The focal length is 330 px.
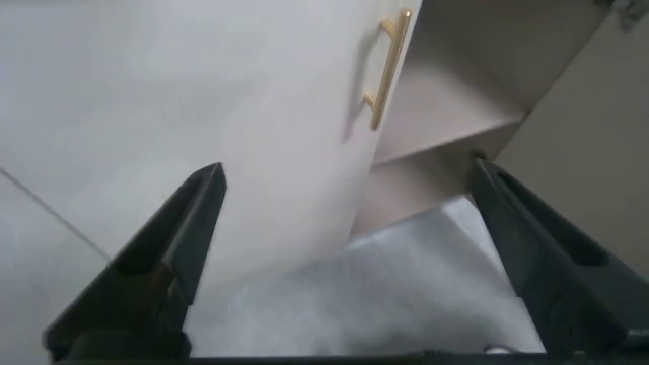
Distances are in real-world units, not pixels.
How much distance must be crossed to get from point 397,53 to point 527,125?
1.438 feet

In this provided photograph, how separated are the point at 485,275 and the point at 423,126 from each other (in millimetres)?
580

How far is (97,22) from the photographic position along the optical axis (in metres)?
0.21

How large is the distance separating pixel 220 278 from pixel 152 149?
37.3cm

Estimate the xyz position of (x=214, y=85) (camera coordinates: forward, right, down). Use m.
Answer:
(0.282, -0.092, -0.087)

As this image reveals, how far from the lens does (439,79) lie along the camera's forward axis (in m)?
0.65

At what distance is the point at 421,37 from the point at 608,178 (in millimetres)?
441

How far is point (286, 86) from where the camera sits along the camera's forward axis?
1.036 ft

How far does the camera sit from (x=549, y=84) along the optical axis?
1.826 feet

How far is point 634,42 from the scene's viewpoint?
0.43 metres

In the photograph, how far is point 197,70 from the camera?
26.3 cm

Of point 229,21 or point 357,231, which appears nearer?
point 229,21

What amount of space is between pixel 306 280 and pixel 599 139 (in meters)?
0.67

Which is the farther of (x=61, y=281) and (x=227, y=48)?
(x=61, y=281)

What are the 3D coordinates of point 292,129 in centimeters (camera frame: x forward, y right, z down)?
(36.9, -3.4, -6.4)

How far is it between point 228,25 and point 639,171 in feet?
1.97

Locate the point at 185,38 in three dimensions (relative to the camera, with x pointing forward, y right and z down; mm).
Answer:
(237, -99, -108)

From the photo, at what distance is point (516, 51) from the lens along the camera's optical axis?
58.8 cm

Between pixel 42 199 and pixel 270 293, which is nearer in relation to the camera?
pixel 42 199

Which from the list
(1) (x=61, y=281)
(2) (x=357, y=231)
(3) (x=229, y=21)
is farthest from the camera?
(2) (x=357, y=231)

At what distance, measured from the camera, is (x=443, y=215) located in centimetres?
100.0

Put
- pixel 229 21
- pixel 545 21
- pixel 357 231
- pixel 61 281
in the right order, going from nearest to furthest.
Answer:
pixel 229 21, pixel 61 281, pixel 545 21, pixel 357 231

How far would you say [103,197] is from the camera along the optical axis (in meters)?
0.34
